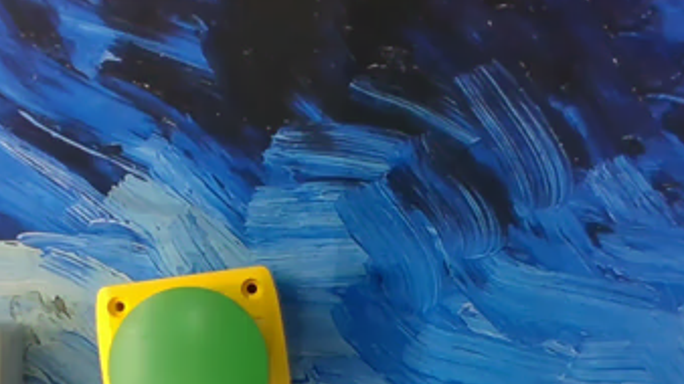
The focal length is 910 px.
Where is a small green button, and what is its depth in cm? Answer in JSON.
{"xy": [189, 350], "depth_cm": 33.9}
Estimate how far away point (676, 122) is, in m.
0.429
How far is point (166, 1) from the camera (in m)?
0.424
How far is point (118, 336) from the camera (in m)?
0.341
